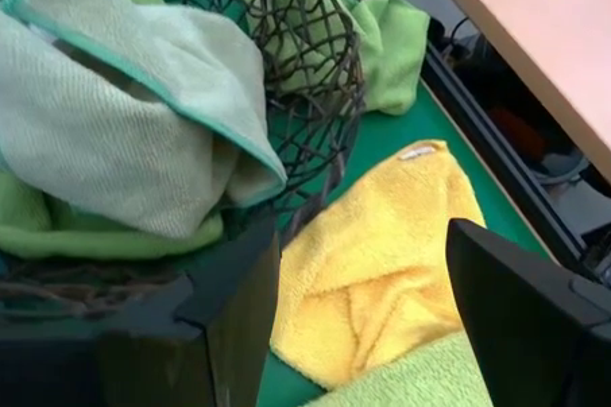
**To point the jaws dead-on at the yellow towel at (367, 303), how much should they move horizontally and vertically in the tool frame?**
right: 2.0 cm; down: 14.1 cm

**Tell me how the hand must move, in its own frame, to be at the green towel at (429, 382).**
right: 5.6 cm; down: 16.6 cm; forward: 11.4 cm

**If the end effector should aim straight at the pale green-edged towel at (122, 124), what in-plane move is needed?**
left: 10.1 cm; up: 0.6 cm

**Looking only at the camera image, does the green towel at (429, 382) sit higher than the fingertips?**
no

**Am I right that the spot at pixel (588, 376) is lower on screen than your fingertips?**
yes

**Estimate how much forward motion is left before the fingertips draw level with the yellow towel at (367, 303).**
16.0 cm

